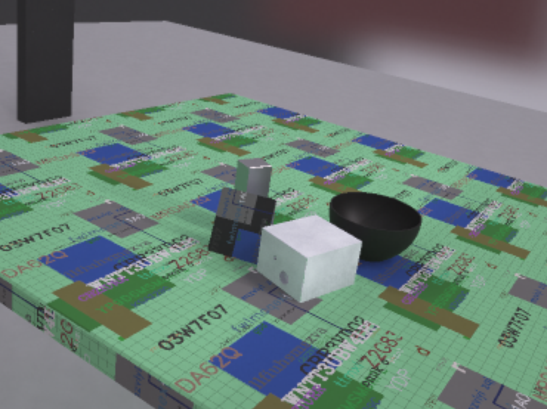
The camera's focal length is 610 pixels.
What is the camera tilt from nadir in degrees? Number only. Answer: 67
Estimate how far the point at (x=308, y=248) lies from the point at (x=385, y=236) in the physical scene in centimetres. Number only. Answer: 9.5
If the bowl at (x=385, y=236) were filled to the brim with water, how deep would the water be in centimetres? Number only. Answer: 4.6
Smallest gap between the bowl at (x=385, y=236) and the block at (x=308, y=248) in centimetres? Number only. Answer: 1.5
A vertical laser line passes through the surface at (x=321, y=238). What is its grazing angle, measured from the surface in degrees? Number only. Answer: 90
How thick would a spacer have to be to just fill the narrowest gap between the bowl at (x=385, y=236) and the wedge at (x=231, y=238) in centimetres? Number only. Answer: 6.5
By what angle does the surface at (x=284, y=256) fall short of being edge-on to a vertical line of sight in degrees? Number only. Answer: 0
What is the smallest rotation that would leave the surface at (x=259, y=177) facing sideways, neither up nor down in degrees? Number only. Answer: 0
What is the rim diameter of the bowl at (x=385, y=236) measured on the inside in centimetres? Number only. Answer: 9.5
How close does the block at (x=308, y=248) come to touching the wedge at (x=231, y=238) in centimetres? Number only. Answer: 0.5
